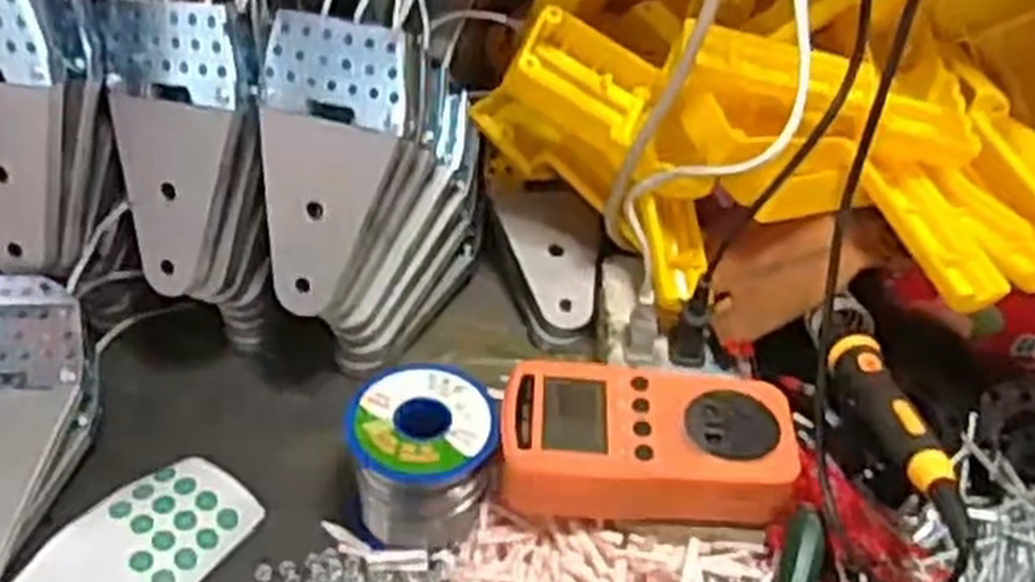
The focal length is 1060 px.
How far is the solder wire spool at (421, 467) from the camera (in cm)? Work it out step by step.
Edges: (423, 363), (423, 549)
Physical size ≈ 8.5 cm
Apparent size = 549 - 363 = 186 px
Depth = focal length * physical size / apparent size = 1060 * 8.5 / 186 = 48.4 cm
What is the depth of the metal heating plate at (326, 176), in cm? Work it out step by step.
Edges: (324, 1), (322, 313)
Physical size ≈ 14.3 cm
Apparent size = sqrt((324 - 322)^2 + (313 - 1)^2) = 312 px
Depth = focal length * physical size / apparent size = 1060 * 14.3 / 312 = 48.6 cm
